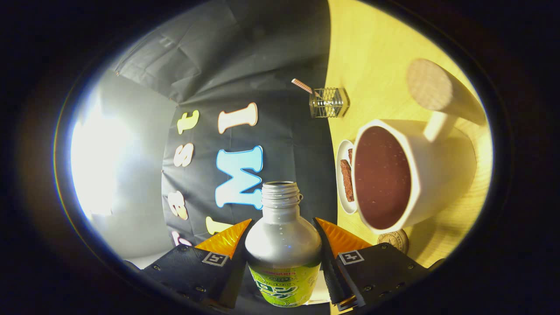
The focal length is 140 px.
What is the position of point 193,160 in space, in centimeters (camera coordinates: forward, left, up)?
(81.4, 60.4, 2.2)

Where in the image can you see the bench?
[372, 52]

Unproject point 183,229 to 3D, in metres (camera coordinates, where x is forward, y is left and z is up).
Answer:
(0.733, 0.735, -0.555)

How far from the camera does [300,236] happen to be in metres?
0.09

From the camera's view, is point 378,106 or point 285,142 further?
point 285,142

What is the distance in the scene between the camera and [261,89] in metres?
0.82

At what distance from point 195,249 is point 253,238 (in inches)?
1.78

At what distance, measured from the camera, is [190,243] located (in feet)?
2.28

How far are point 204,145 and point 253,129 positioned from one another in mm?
362

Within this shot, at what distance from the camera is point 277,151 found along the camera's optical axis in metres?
0.70

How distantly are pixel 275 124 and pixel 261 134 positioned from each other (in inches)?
3.86

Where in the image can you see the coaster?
(393, 240)

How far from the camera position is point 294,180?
0.65 m

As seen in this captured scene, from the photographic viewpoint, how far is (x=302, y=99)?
738 mm

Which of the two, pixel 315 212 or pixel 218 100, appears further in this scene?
pixel 218 100

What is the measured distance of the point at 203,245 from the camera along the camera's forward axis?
7.5 cm

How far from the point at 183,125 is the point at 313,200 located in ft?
3.77

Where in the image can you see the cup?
[437, 175]

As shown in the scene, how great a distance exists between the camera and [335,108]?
0.39 m

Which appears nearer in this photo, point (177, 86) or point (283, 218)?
point (283, 218)

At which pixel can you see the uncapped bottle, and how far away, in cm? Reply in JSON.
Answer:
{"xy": [283, 245], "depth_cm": 8.2}
